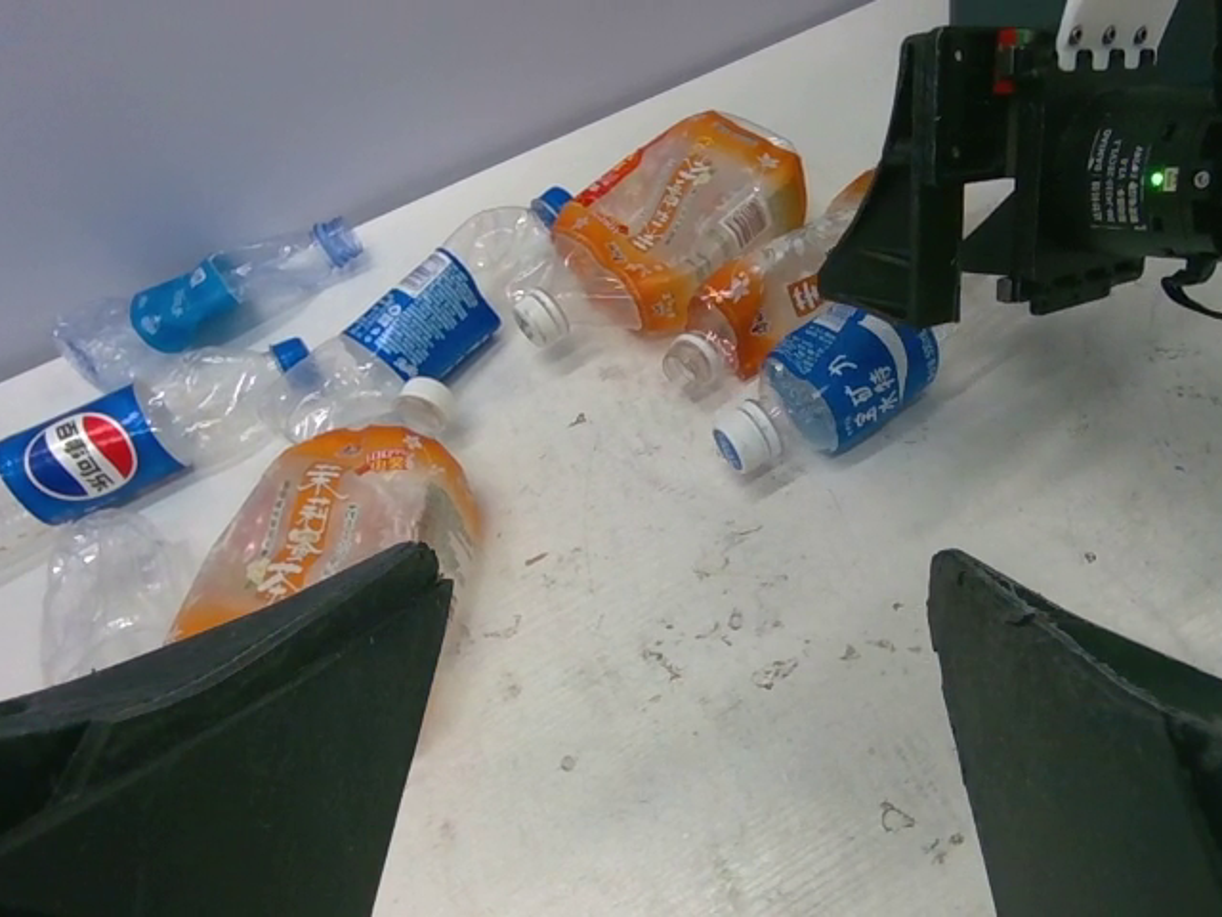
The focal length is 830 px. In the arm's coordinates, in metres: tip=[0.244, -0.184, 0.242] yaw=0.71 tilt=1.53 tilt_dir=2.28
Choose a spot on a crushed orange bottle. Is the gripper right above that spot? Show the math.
Crushed orange bottle: pixel (316, 526)
Where the gripper would land: (769, 854)
Gap right in the picture ≈ -0.201 m
Gap up in the picture ≈ 0.131 m
Picture right, in the arm's axes = (cos(yaw), sin(yaw)) = (cos(0.71), sin(0.71)) = (0.758, 0.652)
Picture up, in the arm's axes = (-sin(yaw), cos(yaw)) = (-0.652, 0.758)
Move = gap right × picture right + gap up × picture up = -0.201 × (0.758, 0.652) + 0.131 × (-0.652, 0.758) = (-0.238, -0.032) m
New position = tip + move = (0.244, -0.184) + (-0.238, -0.032) = (0.006, -0.216) m
Distance to move = √((-0.238)² + (-0.032)²) = 0.240 m
Lined up (within 0.02 m)? 0.240 ≥ 0.02, so no
